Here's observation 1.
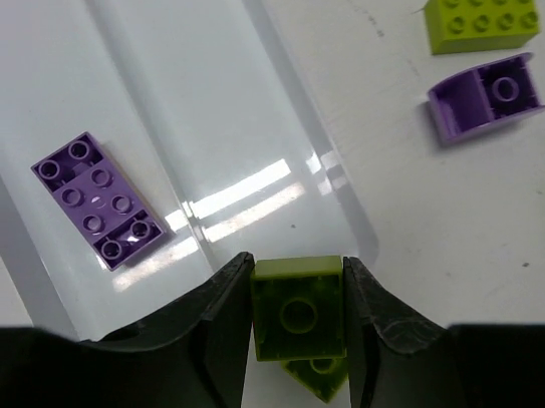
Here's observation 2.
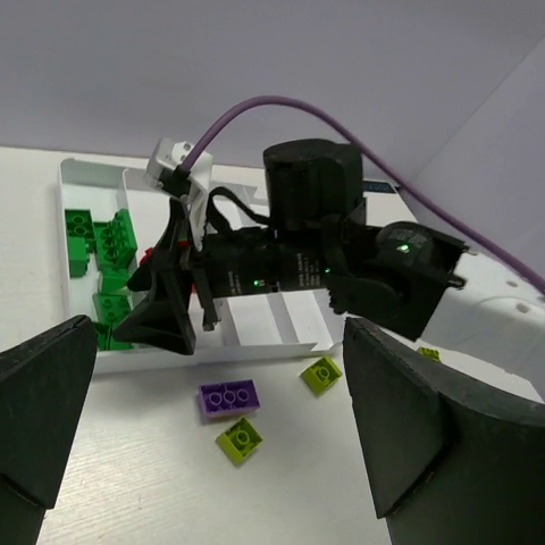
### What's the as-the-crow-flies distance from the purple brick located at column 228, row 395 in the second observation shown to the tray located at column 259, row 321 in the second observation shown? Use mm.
122 millimeters

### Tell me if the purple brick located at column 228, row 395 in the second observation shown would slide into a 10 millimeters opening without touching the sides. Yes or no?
no

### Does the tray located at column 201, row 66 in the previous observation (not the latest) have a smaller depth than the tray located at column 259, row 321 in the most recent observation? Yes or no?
yes

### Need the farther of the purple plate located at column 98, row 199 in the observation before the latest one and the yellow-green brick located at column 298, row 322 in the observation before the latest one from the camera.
the purple plate

